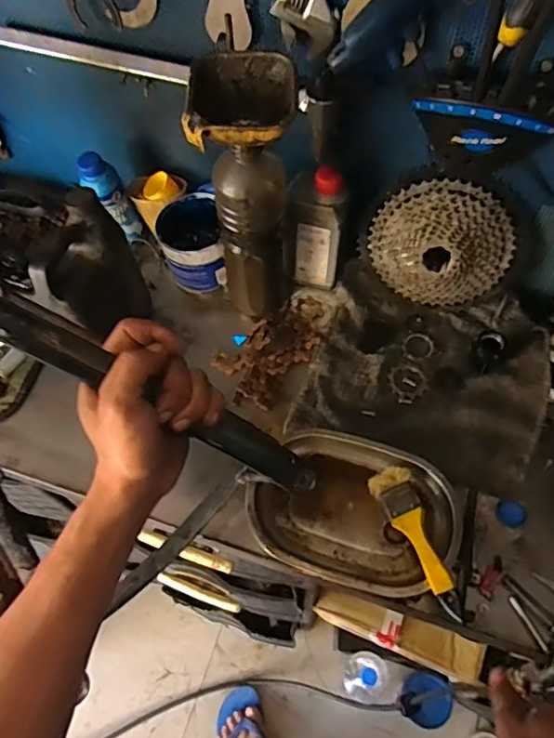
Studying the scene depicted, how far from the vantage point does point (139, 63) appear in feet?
1.96

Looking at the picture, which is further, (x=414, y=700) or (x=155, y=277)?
(x=414, y=700)

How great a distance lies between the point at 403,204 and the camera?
25.18 inches

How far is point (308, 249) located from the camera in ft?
2.26

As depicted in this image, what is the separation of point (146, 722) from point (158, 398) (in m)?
1.17

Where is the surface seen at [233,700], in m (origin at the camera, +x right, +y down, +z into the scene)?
(-0.097, 0.742, 1.241)

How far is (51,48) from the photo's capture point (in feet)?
2.02

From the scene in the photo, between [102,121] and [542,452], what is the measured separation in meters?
0.68

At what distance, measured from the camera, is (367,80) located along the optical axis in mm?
536

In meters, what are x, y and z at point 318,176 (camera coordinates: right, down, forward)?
(0.046, -0.215, 0.616)

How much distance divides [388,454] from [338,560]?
12.6 centimetres

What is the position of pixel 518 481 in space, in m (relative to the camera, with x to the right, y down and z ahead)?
(0.269, 0.125, 0.618)

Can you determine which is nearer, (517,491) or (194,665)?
(517,491)

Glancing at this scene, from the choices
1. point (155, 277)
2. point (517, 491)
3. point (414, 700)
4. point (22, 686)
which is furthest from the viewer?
point (414, 700)

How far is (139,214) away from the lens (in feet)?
2.53

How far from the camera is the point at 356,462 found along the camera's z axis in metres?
0.63

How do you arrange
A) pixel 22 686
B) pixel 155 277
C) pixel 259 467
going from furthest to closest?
pixel 155 277 → pixel 259 467 → pixel 22 686

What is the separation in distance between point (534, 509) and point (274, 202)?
0.44m

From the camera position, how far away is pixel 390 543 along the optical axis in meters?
0.59

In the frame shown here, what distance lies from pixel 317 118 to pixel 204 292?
0.913ft

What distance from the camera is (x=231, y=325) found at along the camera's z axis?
2.563 feet

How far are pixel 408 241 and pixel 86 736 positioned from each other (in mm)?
1270

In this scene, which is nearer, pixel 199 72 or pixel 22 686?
pixel 22 686
